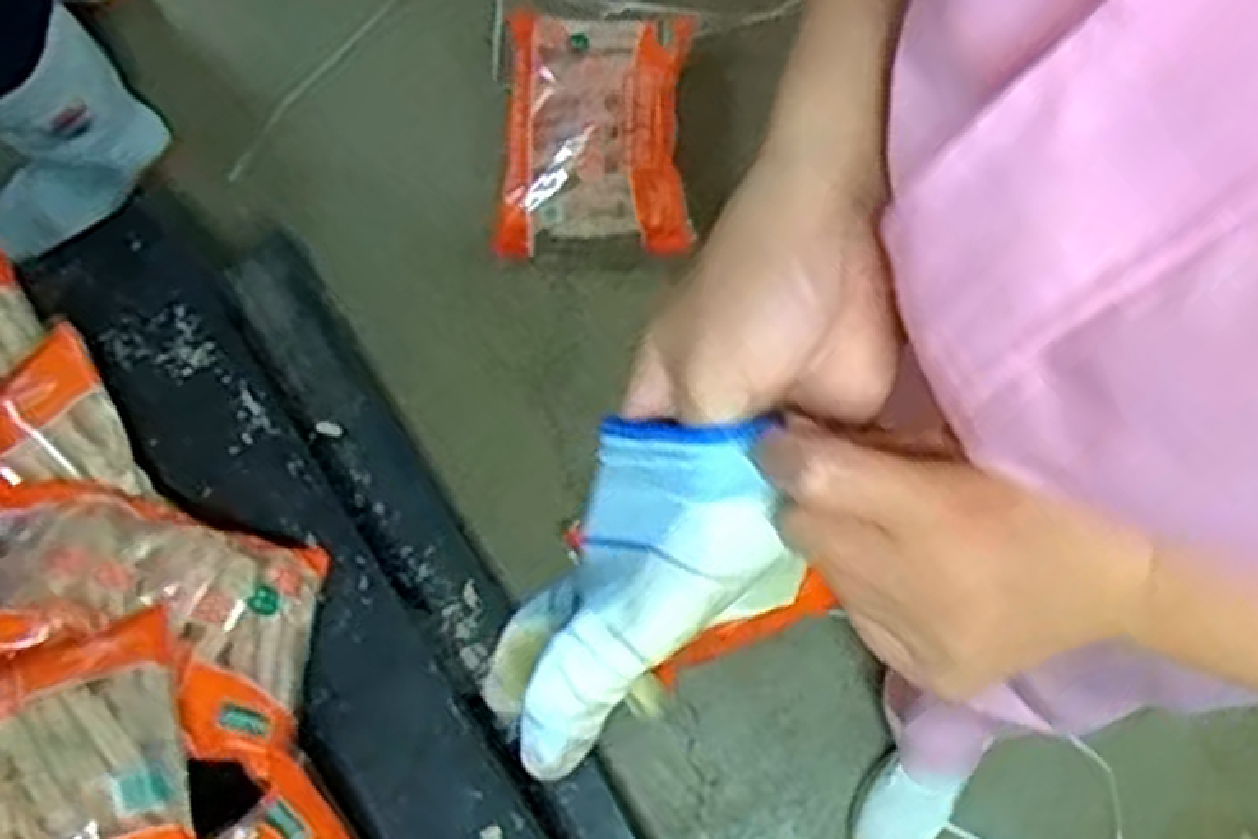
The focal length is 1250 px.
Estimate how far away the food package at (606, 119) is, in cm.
154.1
